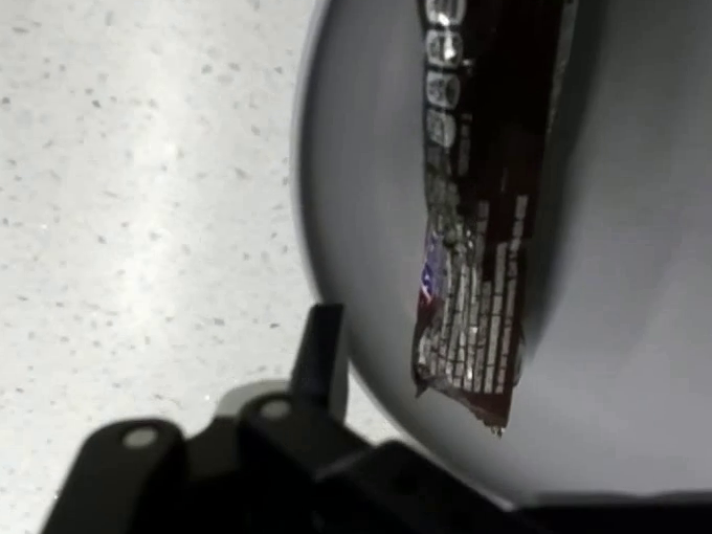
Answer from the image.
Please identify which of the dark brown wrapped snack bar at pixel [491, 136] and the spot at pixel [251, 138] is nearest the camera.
Pretty sure it's the dark brown wrapped snack bar at pixel [491, 136].
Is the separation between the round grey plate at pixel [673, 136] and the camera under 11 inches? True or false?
true
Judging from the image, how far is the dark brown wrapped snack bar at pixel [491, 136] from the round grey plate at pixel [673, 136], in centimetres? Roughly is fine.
Around 6 centimetres, point to point.
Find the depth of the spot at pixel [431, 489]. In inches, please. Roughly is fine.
It's roughly 3 inches from the lens.
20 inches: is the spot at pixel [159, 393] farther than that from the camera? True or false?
false
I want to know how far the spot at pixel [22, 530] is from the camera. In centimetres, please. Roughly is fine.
Close to 31 centimetres.
